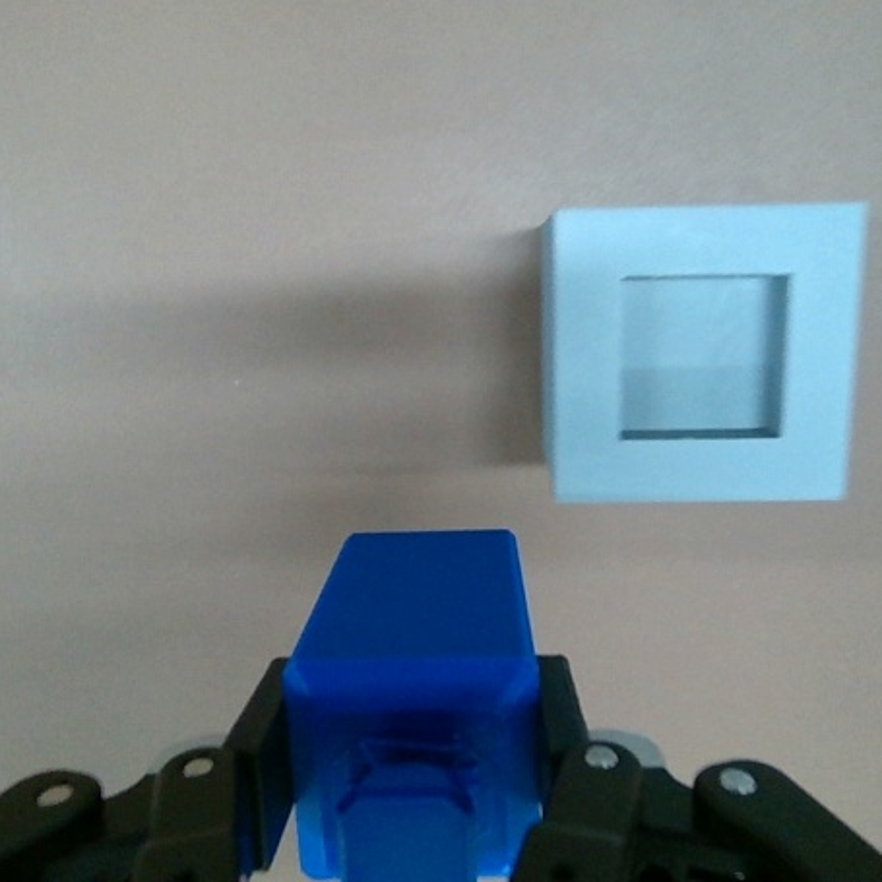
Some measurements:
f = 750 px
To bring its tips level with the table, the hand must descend 0.17 m.
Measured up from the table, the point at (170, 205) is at 0.00 m.
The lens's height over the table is 0.31 m.
